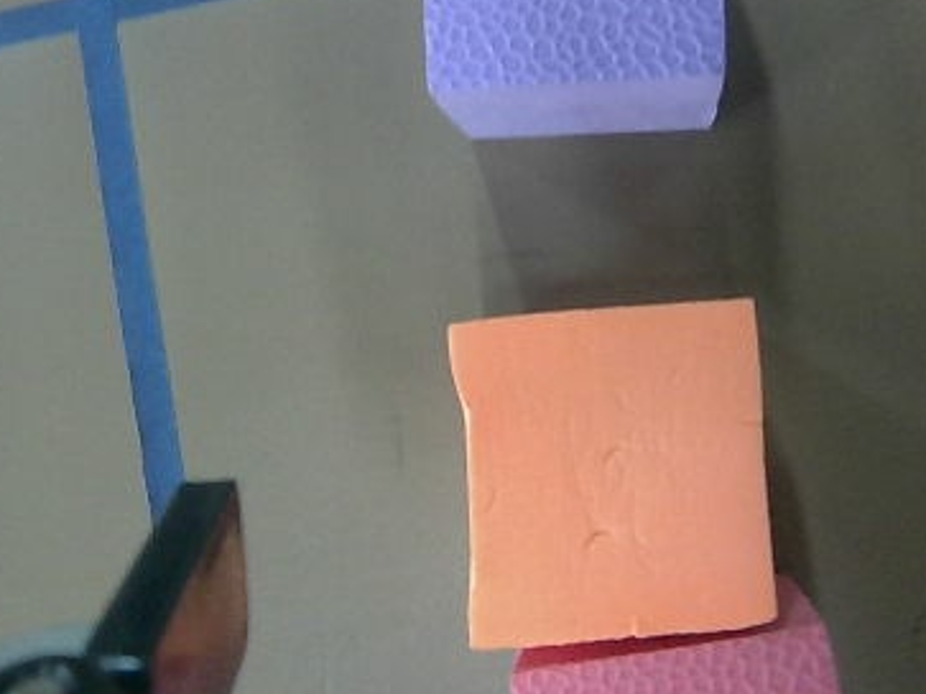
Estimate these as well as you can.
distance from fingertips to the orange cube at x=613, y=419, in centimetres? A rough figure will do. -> About 6 cm.
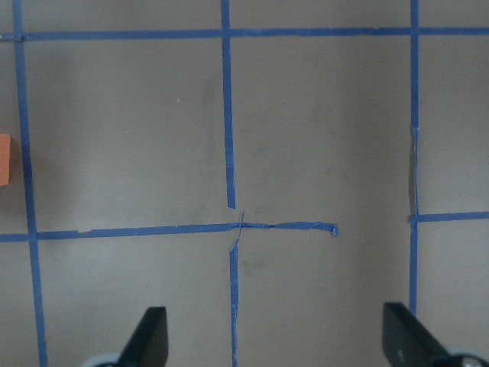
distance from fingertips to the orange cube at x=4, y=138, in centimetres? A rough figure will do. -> About 40 cm.
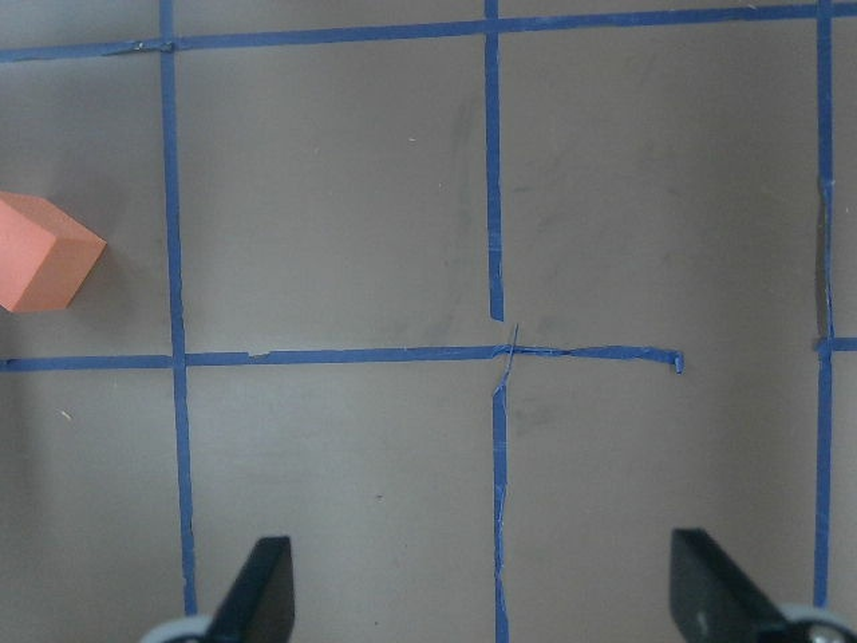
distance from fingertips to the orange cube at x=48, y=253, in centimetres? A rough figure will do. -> About 39 cm.
